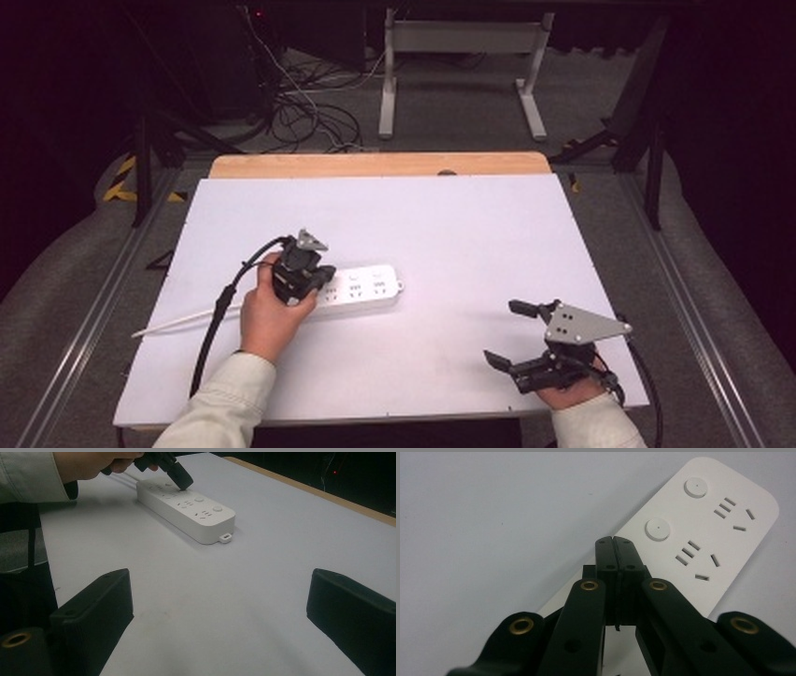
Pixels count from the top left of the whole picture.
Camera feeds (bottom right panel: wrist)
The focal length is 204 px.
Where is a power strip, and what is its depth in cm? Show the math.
Position in the image: (708, 531)
Opposite edges: (657, 492), (746, 561)
Span in the image = √((746 - 657)² + (561 - 492)²) = 113 px
True span ≈ 6.9 cm
Depth = focal length · true span / span in the image = 204 · 6.9 / 113 = 12.5 cm
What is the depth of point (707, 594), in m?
0.11
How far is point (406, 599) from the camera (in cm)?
13.9
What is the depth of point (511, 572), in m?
0.14
